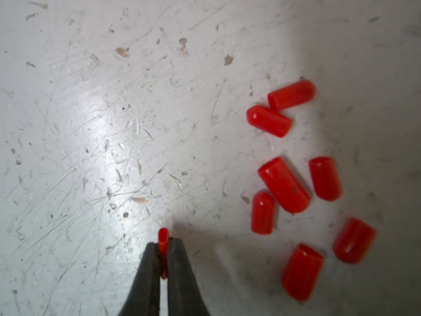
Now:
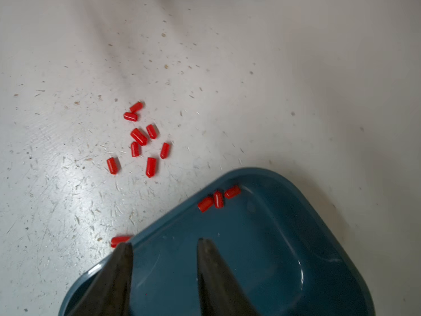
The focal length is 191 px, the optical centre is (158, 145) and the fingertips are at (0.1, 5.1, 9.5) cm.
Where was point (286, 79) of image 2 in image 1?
out of view
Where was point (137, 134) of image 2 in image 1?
[279, 175]
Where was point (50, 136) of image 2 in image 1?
[57, 125]
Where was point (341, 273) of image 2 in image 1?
out of view
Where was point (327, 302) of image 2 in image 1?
out of view
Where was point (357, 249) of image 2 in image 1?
out of view
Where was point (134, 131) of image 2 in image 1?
[270, 166]
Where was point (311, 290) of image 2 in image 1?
out of view
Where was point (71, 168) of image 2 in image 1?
[99, 207]
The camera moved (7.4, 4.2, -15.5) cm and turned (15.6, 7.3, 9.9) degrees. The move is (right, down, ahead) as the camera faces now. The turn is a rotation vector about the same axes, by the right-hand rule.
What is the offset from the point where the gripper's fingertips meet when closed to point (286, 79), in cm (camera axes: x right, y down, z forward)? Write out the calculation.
Match in image 1: out of view, so can't triangulate
Depth ≈ 24.7 cm
Right of the camera ≈ 16.6 cm
Down from the camera ≈ -8.0 cm
Offset = (right, down, depth) − fingertips = (16.6, -8.0, 24.7) − (0.1, 5.1, 9.5) = (16.5, -13.1, 15.2) cm
Between the fingers? no
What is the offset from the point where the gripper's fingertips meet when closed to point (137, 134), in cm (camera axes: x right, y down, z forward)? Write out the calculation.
Match in image 1: (279, 175)
Lens distortion: small
Corrected for the turn = (279, 175) rotated by (-15.6, -7.3, -9.9) degrees = (262, 208)
Parallax in x = 262 − 137 = 125 px
Pixels from centre = 262 − 158 = 104 px
Depth = (focal length × move right − pixels from centre × move ahead) ÷ parallax = (191 × 7.4 − 104 × (-15.5)) ÷ 125 = (1413.4 − (-1612)) ÷ 125 = 3025.4 ÷ 125 = 24.2 cm
Right of the camera = (x − centre x) × depth ÷ focal length = (137 − 158) × 24.2 ÷ 191 = -2.7 cm
Down from the camera = (y − centre y) × depth ÷ focal length = (134 − 145) × 24.2 ÷ 191 = -1.4 cm
Offset = (right, down, depth) − fingertips = (-2.7, -1.4, 24.2) − (0.1, 5.1, 9.5) = (-2.8, -6.5, 14.7) cm
Between the fingers? no
